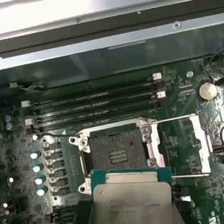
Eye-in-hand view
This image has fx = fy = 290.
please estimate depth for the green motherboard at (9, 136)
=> That's 0.328 metres.
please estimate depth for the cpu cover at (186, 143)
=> That's 0.321 metres.
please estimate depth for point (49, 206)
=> That's 0.323 metres.
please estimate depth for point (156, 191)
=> That's 0.156 metres.
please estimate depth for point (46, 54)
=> That's 0.180 metres.
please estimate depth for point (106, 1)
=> That's 0.357 metres.
